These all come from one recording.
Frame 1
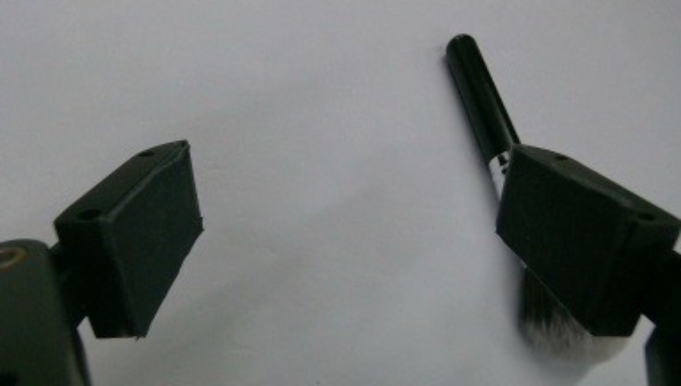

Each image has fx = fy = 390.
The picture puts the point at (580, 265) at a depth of 7.8 centimeters.
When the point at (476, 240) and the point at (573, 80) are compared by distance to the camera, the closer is the point at (476, 240).
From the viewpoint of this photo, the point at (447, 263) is 16.3 centimeters away.
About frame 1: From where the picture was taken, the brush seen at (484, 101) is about 19.3 centimeters away.
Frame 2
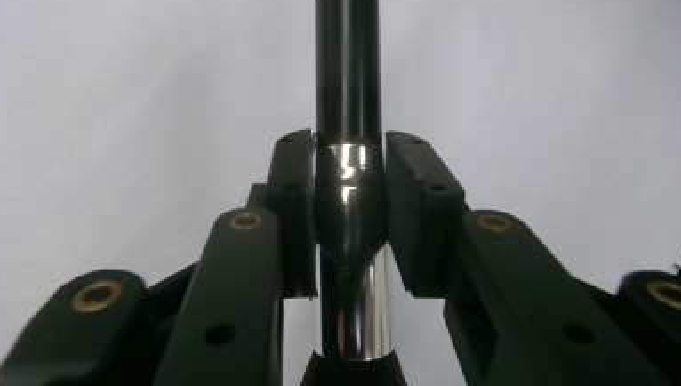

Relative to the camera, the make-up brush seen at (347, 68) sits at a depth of 8.8 centimeters.
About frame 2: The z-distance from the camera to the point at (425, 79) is 19.6 centimeters.
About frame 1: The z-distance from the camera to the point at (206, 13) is 20.2 centimeters.
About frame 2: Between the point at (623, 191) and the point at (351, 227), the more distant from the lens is the point at (623, 191).
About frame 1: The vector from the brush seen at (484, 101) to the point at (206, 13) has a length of 15.0 centimeters.
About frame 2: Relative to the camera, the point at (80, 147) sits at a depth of 17.9 centimeters.
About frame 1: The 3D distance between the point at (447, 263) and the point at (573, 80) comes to 15.4 centimeters.
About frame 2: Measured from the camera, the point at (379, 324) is 8.9 centimeters away.
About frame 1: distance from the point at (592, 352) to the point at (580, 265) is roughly 9.8 centimeters
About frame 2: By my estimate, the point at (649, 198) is 18.8 centimeters from the camera.
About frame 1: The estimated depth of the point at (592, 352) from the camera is 14.9 centimeters.
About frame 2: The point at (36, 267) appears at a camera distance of 16.6 centimeters.
